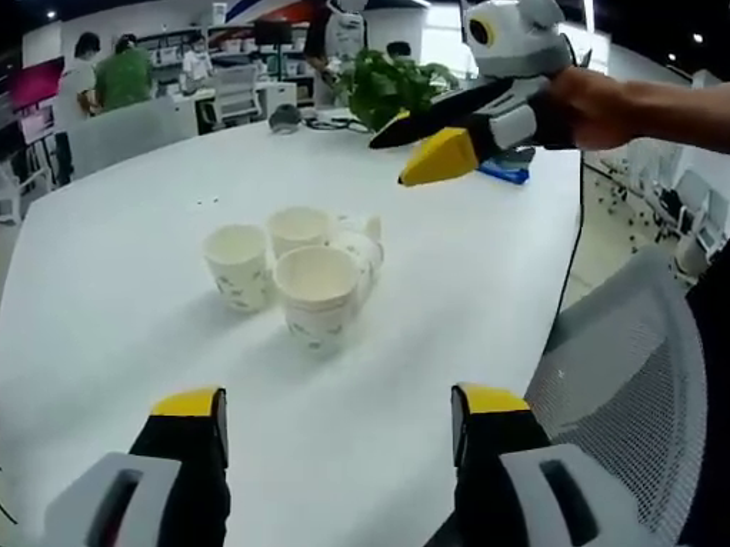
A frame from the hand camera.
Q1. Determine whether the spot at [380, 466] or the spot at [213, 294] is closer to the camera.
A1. the spot at [380, 466]

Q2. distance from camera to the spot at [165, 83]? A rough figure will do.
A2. around 336 centimetres

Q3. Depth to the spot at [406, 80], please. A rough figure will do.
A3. around 69 centimetres

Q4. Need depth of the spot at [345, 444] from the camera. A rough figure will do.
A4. around 23 centimetres

